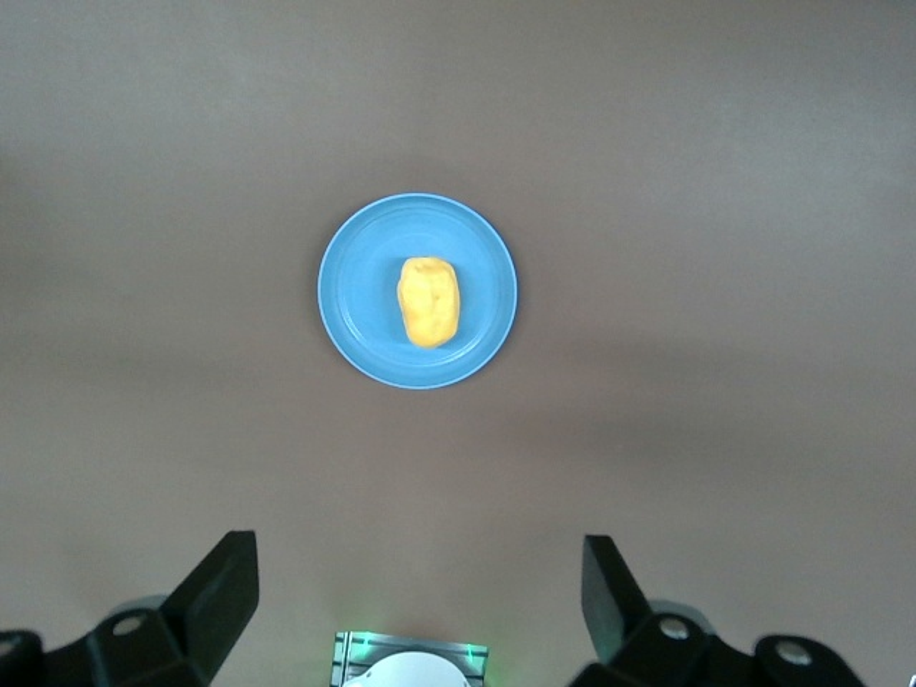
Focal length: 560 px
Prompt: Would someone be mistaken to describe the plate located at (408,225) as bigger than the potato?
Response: No

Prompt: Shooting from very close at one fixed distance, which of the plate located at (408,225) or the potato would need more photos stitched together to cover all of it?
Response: The plate

